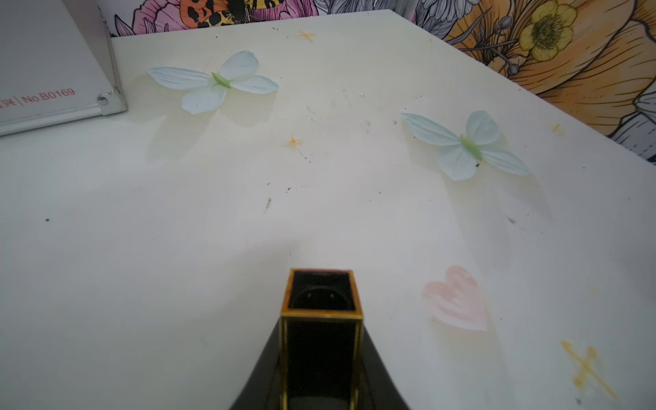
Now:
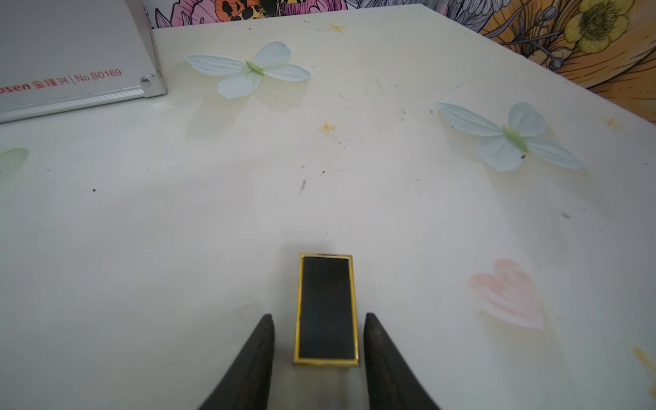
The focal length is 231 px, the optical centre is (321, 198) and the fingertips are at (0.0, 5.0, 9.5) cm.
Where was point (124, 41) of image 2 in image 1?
[75, 58]
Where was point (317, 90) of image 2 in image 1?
[285, 103]
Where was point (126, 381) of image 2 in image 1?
out of view
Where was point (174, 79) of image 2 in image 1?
[135, 93]
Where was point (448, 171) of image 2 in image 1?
[408, 182]
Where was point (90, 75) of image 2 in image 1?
[39, 96]
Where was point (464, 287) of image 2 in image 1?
[418, 296]
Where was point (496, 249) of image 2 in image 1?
[449, 256]
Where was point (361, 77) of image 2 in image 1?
[329, 87]
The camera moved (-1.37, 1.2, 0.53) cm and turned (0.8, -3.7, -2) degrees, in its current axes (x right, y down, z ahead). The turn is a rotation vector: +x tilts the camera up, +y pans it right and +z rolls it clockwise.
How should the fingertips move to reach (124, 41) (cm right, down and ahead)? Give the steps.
In image 1: (75, 58)
Lens distortion: small
Without the rotation = (75, 58) rotated by (-0.8, 3.7, 2) degrees = (111, 63)
Shift in y = 63 - 41 = 22 px
Pixels from centre = 63 - 198 = -135 px
Depth = (focal length × move down - pixels from centre × move ahead) / shift = (231 × 1.2 - (-135) × 0.53) / 22 = (277.2 - (-71.55)) / 22 = 348.75 / 22 = 15.9 cm
Right of the camera ≈ -13.6 cm
Down from the camera ≈ -10.2 cm
From the fingertips = (right, down, depth) - fingertips = (-13.6, -10.2, 15.9) - (0.0, 5.0, 9.5) = (-13.6, -15.2, 6.4) cm
Between the fingers? no
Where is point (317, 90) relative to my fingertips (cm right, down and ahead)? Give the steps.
In image 1: (285, 103)
Lens distortion: small, but non-square pixels can throw off triangulation
Depth ≈ 21.6 cm
Right of the camera ≈ -0.3 cm
Down from the camera ≈ -9.4 cm
From the fingertips = (right, down, depth) - fingertips = (-0.3, -9.4, 21.6) - (0.0, 5.0, 9.5) = (-0.3, -14.4, 12.1) cm
Between the fingers? no
